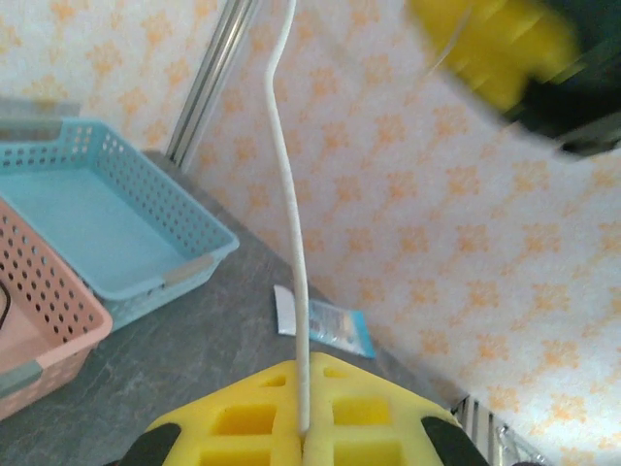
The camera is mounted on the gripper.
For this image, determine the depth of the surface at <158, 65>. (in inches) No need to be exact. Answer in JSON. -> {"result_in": 25}
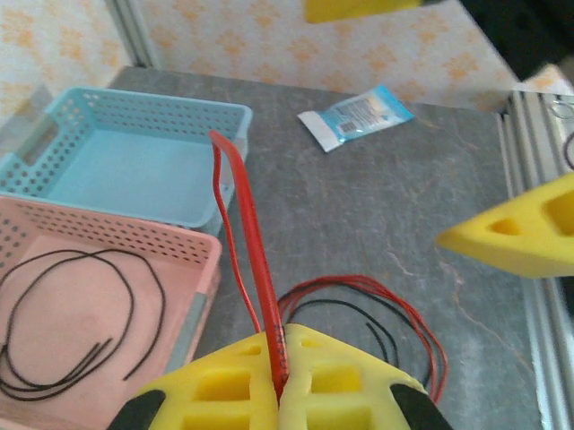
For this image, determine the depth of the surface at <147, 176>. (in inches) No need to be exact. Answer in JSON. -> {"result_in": 21}
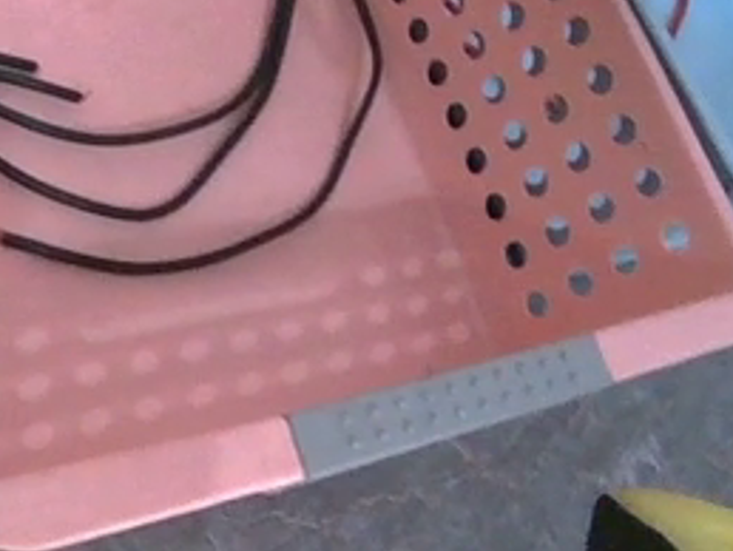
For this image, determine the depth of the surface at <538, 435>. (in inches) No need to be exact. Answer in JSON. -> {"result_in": 13}
